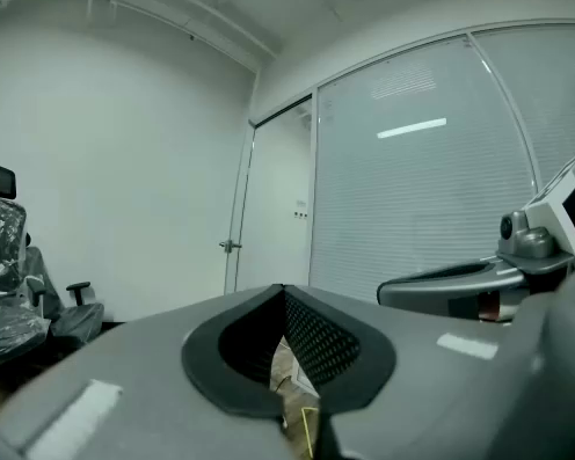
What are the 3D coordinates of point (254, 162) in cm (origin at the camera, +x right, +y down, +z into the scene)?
(-35.3, -71.3, 174.7)

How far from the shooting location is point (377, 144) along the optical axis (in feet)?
2.884

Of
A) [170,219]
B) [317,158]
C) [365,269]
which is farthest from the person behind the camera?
[170,219]

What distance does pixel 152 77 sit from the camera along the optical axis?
1105mm

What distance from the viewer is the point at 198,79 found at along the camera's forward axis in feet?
4.853

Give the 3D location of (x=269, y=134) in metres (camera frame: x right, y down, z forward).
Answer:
(-0.183, -0.973, 1.620)

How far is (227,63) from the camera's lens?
1704 mm

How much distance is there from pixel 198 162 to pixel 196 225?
2.217ft

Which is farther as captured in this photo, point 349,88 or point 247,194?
point 247,194

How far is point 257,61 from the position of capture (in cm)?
168.2

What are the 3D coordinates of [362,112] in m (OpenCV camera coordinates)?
(0.499, -0.749, 0.937)

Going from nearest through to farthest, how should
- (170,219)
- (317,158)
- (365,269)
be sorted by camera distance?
(365,269) < (317,158) < (170,219)

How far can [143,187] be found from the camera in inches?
50.42

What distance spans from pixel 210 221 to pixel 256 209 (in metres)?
0.594

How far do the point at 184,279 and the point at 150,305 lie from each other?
1.393 feet

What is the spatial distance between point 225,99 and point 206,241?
179.7cm

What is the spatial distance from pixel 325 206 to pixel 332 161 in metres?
0.308

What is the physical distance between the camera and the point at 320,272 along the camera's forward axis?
1082 millimetres

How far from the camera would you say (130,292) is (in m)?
1.243

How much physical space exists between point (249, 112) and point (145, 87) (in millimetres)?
1250

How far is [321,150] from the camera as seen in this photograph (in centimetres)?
113.7

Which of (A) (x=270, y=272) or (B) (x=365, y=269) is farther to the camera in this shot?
(A) (x=270, y=272)

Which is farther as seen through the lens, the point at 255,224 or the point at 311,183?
the point at 255,224
